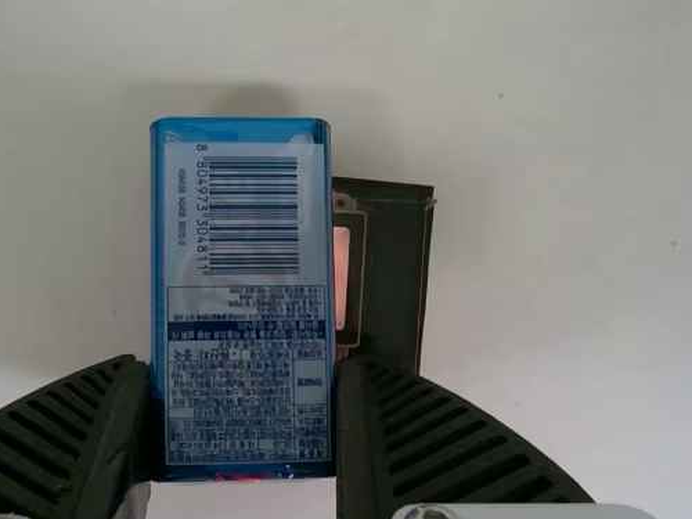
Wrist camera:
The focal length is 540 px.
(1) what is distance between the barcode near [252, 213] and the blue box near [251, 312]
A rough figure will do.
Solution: 0.02 m.
